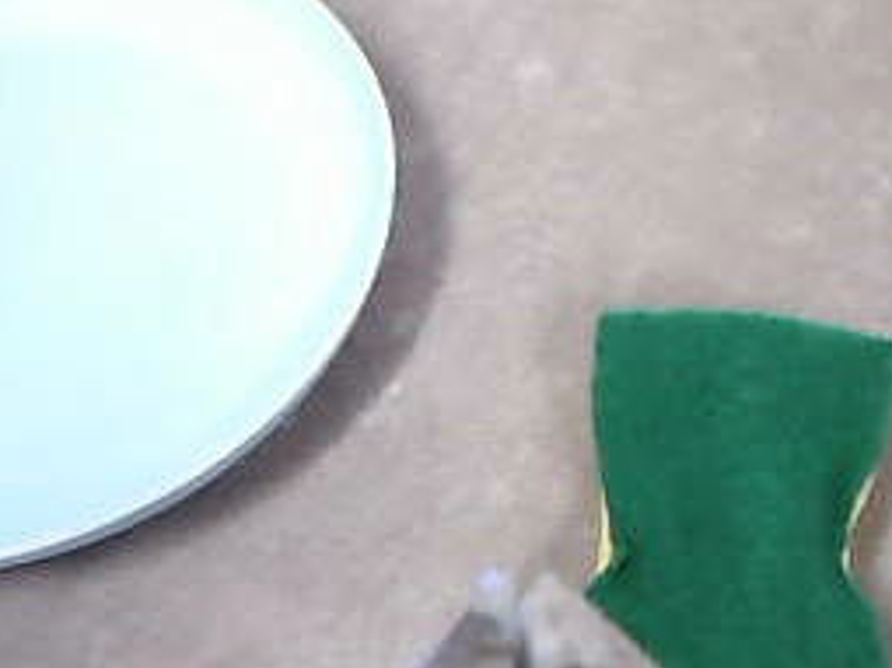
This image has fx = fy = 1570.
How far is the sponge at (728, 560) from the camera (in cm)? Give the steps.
True size ≈ 5.0 cm
Edges: (603, 559), (848, 562)
Size in pixels = √((848 - 603)² + (562 - 559)²) = 245 px
Depth = focal length × true size / size in pixels = 1570 × 5.0 / 245 = 32.0 cm
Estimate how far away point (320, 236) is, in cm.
39.4
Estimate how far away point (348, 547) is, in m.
0.360
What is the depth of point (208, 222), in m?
0.403
